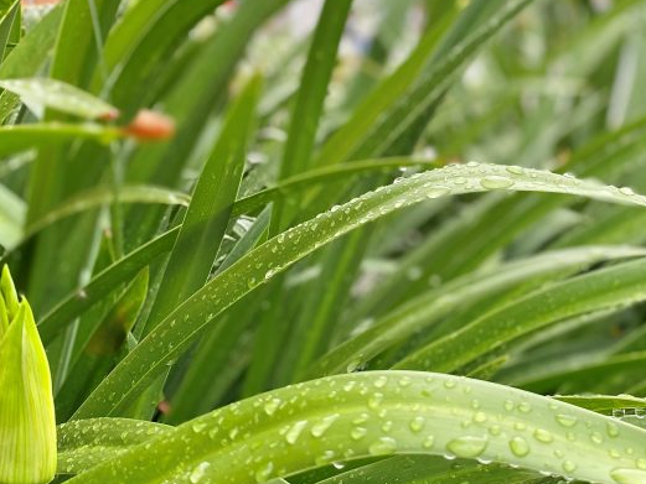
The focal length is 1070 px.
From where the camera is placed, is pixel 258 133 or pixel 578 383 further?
pixel 258 133

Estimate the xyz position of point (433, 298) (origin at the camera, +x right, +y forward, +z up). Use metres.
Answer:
(0.08, 0.78, -0.04)

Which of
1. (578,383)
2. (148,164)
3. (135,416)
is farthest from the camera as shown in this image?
(148,164)

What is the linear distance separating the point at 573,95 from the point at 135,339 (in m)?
1.33

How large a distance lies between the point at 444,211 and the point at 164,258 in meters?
0.81

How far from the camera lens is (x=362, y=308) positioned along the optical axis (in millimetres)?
1003

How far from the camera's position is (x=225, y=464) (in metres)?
0.45

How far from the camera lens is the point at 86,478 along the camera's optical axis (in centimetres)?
48

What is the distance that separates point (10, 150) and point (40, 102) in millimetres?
43

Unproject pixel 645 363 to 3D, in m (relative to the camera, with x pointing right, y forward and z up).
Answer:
(0.25, 0.81, -0.09)

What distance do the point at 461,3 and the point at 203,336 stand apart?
1.62 ft

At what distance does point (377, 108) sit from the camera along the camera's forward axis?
0.93 meters

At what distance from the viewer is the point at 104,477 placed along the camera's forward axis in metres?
0.47

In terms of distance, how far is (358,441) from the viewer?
428 millimetres

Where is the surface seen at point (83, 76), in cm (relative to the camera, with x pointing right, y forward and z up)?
(-18, 83, 13)

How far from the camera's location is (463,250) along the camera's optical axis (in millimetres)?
1067

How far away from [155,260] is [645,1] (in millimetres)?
1278

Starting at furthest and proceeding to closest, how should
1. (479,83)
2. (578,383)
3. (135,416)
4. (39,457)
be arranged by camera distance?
1. (479,83)
2. (578,383)
3. (135,416)
4. (39,457)

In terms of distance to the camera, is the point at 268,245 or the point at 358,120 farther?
the point at 358,120

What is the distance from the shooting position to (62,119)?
2.23ft

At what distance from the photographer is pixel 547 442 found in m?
0.43

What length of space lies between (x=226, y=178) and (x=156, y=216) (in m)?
0.23

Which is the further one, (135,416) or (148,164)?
(148,164)
